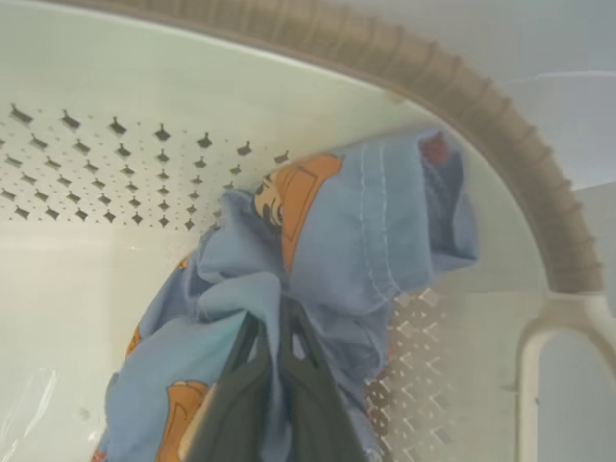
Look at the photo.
the point at [65, 205] distance from lens: 5.9 inches
sensor-to-point at [91, 428] distance: 6.9 inches
the point at [97, 425] distance to camera: 6.9 inches
greater camera distance (the point at [504, 81], the point at [37, 289]): the point at [37, 289]
the point at [155, 213] distance from viewpoint: 6.3 inches
